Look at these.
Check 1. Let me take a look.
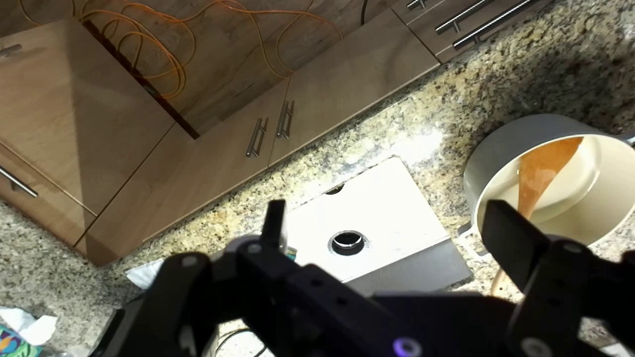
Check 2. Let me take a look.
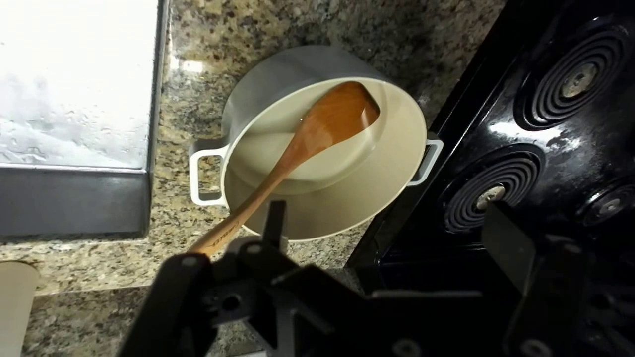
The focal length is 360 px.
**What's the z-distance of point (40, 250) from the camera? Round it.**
Around 20 inches.

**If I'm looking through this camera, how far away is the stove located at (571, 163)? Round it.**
Around 27 inches.

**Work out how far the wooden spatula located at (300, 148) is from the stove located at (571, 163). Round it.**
Around 21 inches.

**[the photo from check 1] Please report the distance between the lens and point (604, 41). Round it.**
Around 21 inches.

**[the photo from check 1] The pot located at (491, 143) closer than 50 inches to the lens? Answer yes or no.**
Yes.

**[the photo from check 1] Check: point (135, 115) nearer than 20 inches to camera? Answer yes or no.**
No.

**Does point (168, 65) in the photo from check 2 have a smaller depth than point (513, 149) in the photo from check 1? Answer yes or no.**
Yes.

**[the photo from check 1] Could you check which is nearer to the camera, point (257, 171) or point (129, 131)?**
Point (257, 171).

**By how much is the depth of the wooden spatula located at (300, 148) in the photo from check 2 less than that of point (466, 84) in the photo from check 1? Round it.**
5 inches.

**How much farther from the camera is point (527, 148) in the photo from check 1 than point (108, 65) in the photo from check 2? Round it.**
3 inches.

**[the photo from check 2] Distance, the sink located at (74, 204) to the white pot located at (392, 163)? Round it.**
Around 19 inches.

